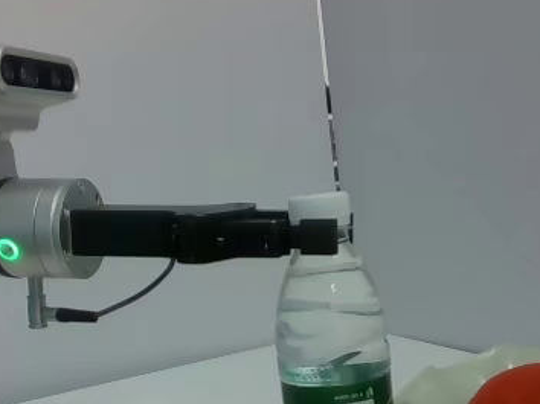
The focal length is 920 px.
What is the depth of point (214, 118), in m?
0.93
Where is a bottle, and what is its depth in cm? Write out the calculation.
Location: (330, 334)
Endpoints: (280, 371), (389, 359)
Size in pixels = √((389 - 280)² + (371 - 359)²) = 110 px
Actual size ≈ 5.8 cm
Depth = focal length · actual size / size in pixels = 920 · 5.8 / 110 = 48.5 cm
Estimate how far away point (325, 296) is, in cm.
46.9
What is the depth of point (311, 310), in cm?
47.0
